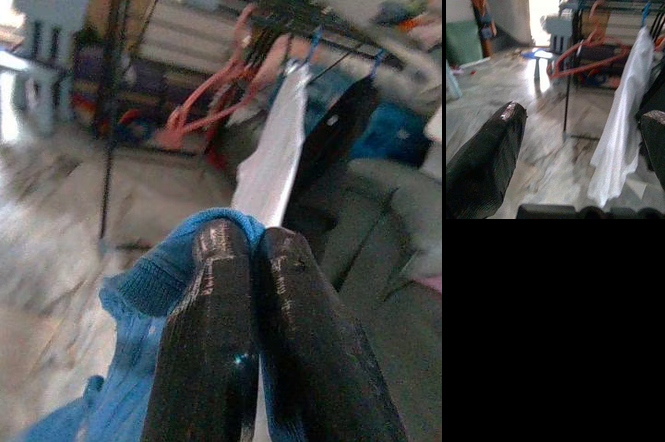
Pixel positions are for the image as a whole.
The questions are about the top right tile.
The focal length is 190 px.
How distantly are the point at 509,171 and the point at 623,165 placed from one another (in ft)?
1.952

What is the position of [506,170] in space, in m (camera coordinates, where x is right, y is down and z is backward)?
(-0.020, 0.025, -0.076)

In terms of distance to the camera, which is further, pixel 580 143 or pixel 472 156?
pixel 580 143

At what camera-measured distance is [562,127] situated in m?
1.313

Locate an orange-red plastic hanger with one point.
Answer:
[583,59]

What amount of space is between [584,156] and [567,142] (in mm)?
149

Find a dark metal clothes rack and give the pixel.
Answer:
(605, 9)

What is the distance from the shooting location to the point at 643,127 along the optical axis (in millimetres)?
101

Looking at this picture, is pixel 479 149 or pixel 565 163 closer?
pixel 479 149

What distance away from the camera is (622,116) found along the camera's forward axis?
1.786 ft

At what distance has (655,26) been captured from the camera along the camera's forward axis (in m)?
1.166

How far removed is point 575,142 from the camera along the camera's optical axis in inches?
46.60

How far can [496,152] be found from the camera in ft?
0.216

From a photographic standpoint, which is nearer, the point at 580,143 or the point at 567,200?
the point at 567,200

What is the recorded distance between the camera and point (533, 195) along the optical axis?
89.3cm

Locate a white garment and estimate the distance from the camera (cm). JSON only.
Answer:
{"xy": [619, 128], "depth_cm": 55.1}

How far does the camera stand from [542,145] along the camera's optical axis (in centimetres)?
116.4

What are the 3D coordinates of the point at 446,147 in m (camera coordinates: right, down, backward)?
(-0.651, 0.229, -1.161)

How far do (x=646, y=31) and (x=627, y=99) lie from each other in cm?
20.5

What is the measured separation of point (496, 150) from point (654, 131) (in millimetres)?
71
